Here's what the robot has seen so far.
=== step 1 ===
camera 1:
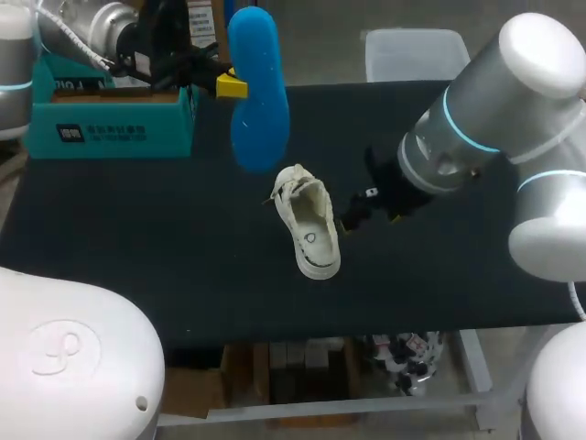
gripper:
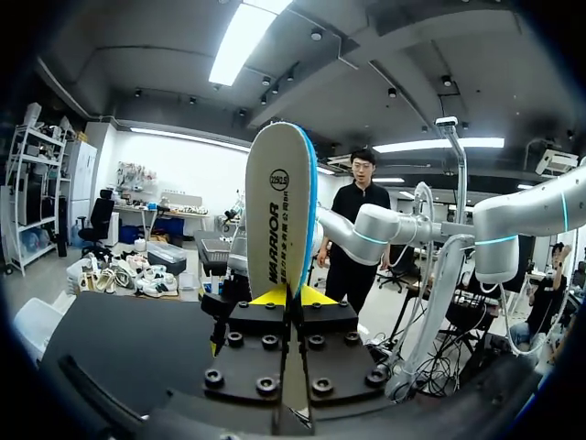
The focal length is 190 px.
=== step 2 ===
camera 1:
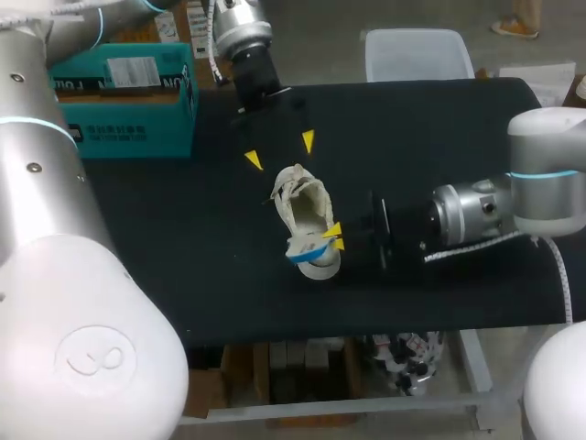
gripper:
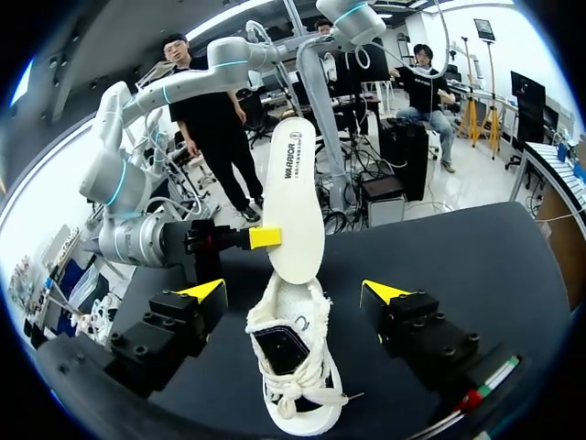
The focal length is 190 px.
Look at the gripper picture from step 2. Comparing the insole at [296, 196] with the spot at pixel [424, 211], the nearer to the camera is the insole at [296, 196].
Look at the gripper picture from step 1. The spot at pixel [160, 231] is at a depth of 3.61m.
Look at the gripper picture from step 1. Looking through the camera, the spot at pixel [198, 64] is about 2.27m away.
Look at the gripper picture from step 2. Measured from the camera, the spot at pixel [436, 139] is 1.87m away.
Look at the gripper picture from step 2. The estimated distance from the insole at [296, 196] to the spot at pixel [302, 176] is 0.03m.
